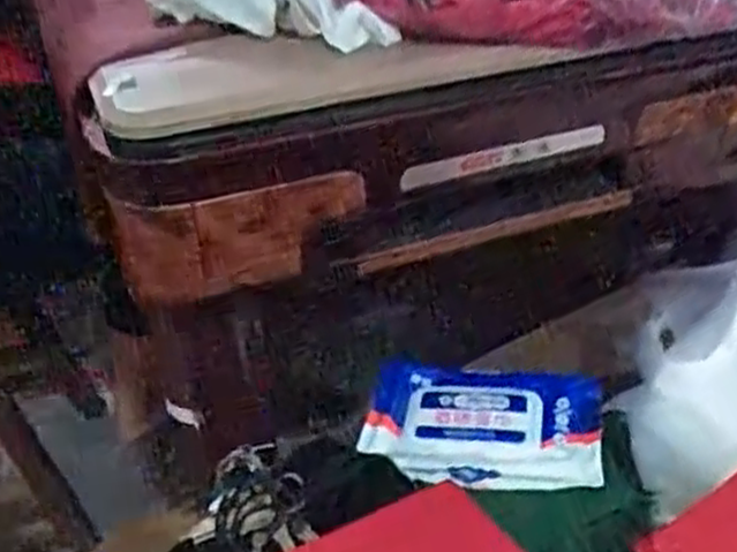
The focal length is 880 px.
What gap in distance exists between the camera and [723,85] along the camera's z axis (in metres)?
0.59

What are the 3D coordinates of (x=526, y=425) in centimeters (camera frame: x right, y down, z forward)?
(11.0, 10.3, 60.0)

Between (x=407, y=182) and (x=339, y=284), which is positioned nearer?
(x=407, y=182)

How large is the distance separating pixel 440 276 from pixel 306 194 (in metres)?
0.14

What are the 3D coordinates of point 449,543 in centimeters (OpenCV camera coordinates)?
(4.4, 14.2, 46.6)

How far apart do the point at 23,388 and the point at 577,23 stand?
893 millimetres

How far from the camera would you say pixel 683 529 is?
18.48 inches

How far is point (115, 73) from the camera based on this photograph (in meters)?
0.49

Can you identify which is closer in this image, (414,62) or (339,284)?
(414,62)

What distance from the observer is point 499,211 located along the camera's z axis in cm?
58.9

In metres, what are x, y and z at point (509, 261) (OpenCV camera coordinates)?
(0.104, -0.011, 0.636)

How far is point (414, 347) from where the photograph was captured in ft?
2.21

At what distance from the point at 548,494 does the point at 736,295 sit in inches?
6.89

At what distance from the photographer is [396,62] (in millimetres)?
517

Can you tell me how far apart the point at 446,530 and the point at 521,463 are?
128mm

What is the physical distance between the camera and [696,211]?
684 mm

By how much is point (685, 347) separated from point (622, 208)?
13.7cm

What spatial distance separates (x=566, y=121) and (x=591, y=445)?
0.709ft

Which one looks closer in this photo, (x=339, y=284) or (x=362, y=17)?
(x=362, y=17)

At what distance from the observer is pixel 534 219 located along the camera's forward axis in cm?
61.2

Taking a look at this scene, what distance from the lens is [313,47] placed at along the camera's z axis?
527 millimetres
